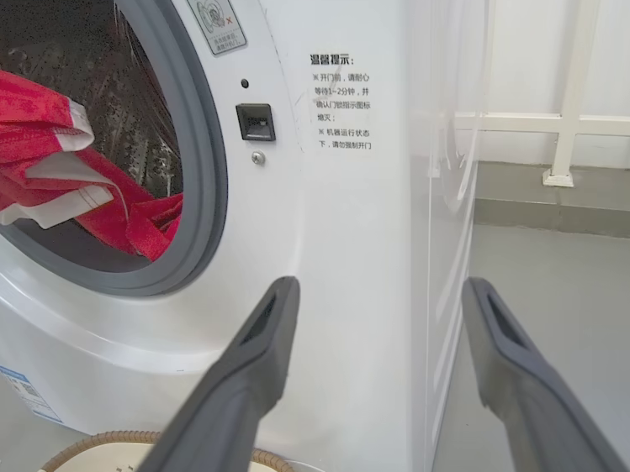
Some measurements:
more remote of the spot at (x=23, y=204) and the spot at (x=45, y=283) - the spot at (x=45, y=283)
depth separation the spot at (x=591, y=444) to the spot at (x=261, y=9) - 6.5 inches
range to the spot at (x=23, y=378) - 23.4 inches
Euclidean distance the spot at (x=572, y=464) to the spot at (x=45, y=283) - 20.7 inches
distance camera to the spot at (x=219, y=401) - 2.8 inches
straight-line distance the spot at (x=591, y=444) to the spot at (x=23, y=378) - 28.0 inches
camera range to the spot at (x=572, y=464) - 2.2 inches
Euclidean distance the spot at (x=23, y=204) to the spot at (x=261, y=9) - 9.1 inches
